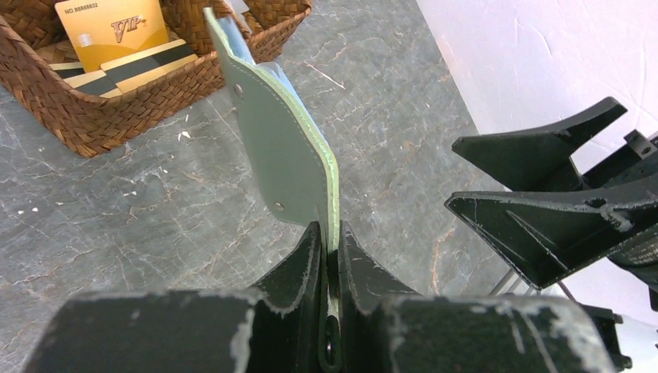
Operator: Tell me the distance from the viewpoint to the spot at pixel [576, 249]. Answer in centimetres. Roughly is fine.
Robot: The spot at pixel [576, 249] is at a depth of 20 centimetres.
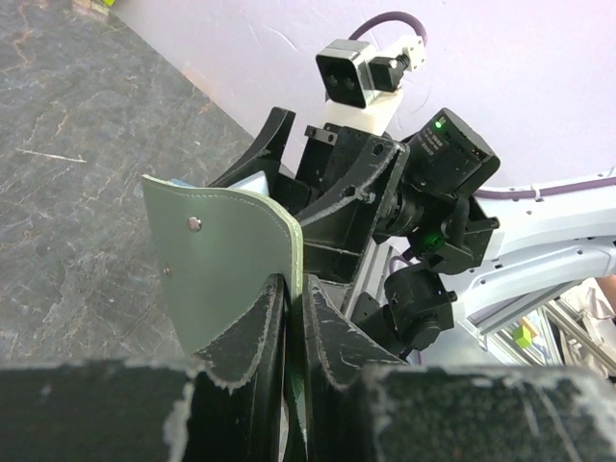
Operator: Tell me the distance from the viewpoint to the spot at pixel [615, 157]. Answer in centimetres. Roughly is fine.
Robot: The spot at pixel [615, 157] is at a depth of 67 centimetres.
